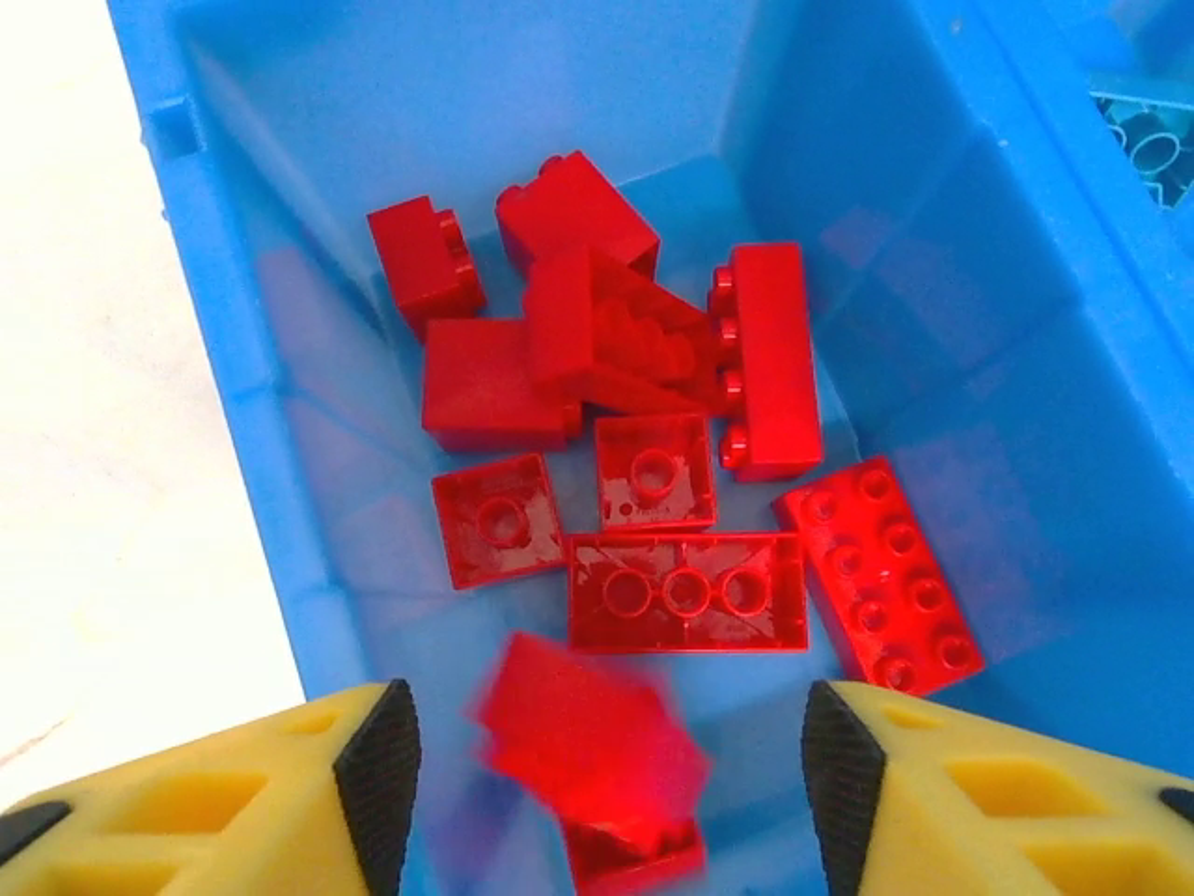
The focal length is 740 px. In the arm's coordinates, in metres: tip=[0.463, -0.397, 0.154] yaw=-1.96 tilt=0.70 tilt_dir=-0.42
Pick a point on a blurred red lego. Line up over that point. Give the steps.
Blurred red lego: at (588, 738)
Going straight down, the gripper lands at: (602, 683)
Offset right in the picture ≈ -0.004 m
Offset up in the picture ≈ -0.012 m
Picture right, in the arm's axes = (cos(yaw), sin(yaw)) = (cos(-1.96), sin(-1.96)) = (-0.379, -0.925)
Picture up, in the arm's axes = (-sin(yaw), cos(yaw)) = (0.925, -0.379)
Move = offset right * picture right + offset up * picture up = -0.004 * (-0.379, -0.925) + (-0.012) * (0.925, -0.379) = (-0.010, 0.008) m
Target = tip + move = (0.463, -0.397) + (-0.010, 0.008) = (0.453, -0.389) m
Distance to move = sqrt((-0.010)^2 + 0.008^2) = 0.013 m
Lined up already (within 0.02 m)? 0.013 < 0.02, so yes
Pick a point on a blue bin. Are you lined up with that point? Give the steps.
Blue bin: at (245, 336)
Going straight down, the gripper lands at: (602, 683)
Offset right in the picture ≈ -0.061 m
Offset up in the picture ≈ 0.060 m
Picture right, in the arm's axes = (cos(yaw), sin(yaw)) = (cos(-1.96), sin(-1.96)) = (-0.379, -0.925)
Picture up, in the arm's axes = (-sin(yaw), cos(yaw)) = (0.925, -0.379)
Move = offset right * picture right + offset up * picture up = -0.061 * (-0.379, -0.925) + 0.060 * (0.925, -0.379) = (0.079, 0.034) m
Target = tip + move = (0.463, -0.397) + (0.079, 0.034) = (0.542, -0.363) m
Distance to move = sqrt(0.079^2 + 0.034^2) = 0.086 m
Lined up (within 0.02 m)? 0.086 >= 0.02, so no
